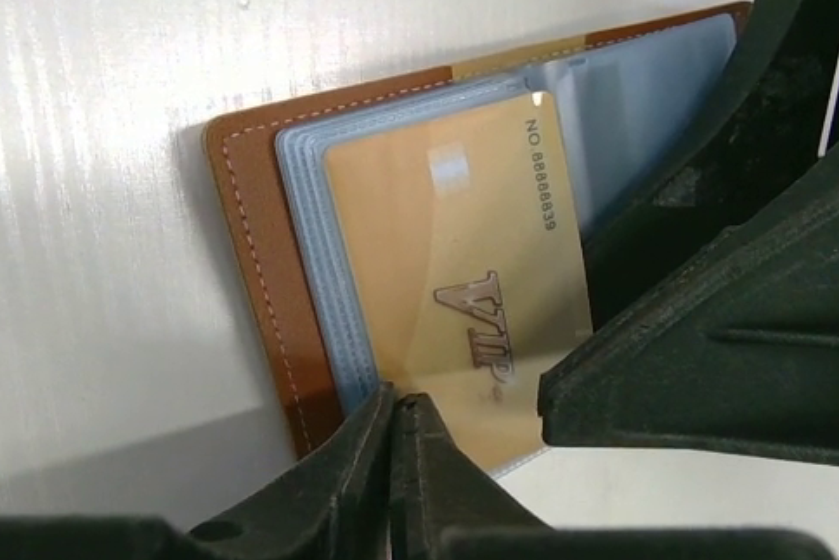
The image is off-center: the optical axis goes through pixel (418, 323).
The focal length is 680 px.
Estimate where the gold card is relative to the camera in 3D, returning x, y, z in cm with axes x forward, y left, z up.

(14.6, -0.8, 2.6)

